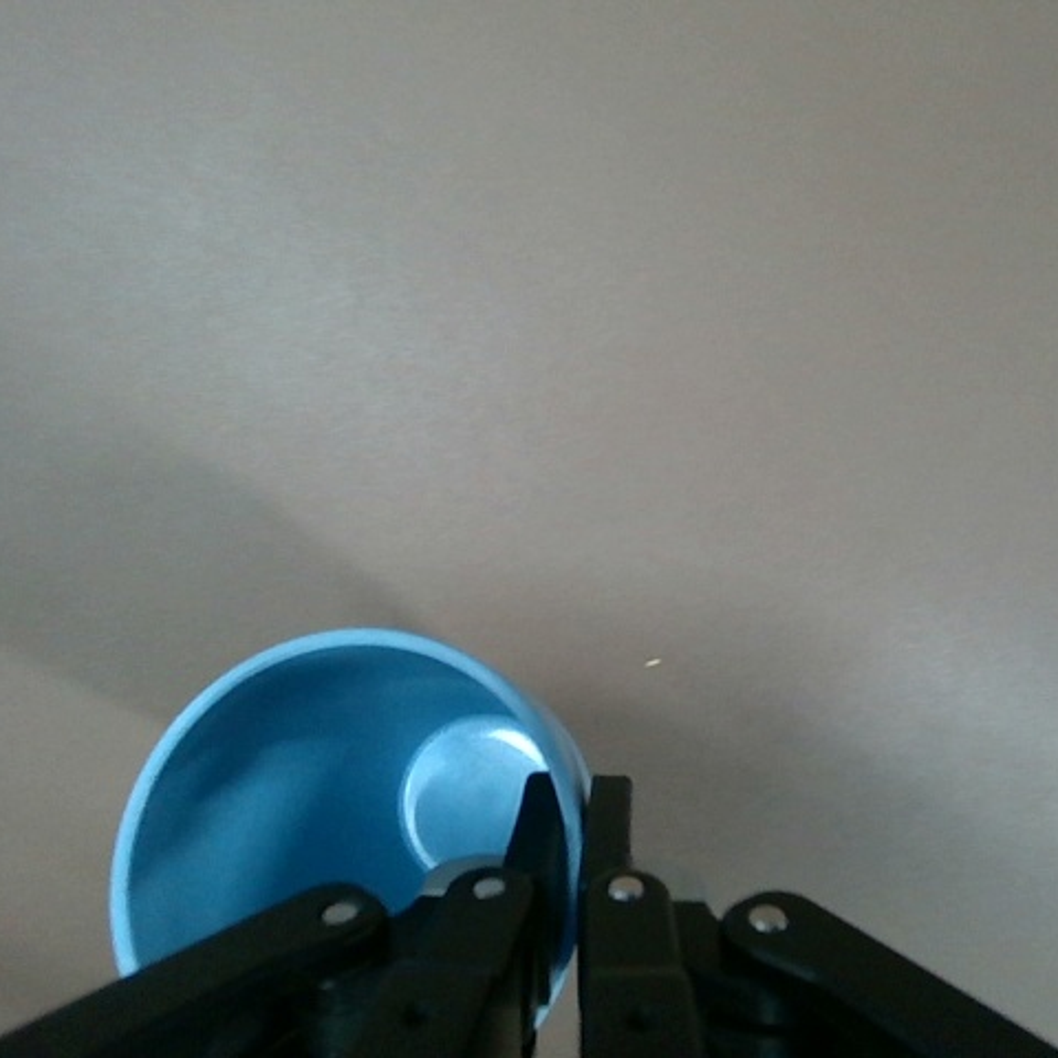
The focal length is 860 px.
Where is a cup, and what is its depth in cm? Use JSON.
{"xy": [276, 772], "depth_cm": 18.1}
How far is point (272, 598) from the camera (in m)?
0.27
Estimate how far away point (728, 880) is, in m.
0.30
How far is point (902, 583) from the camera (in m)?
0.30
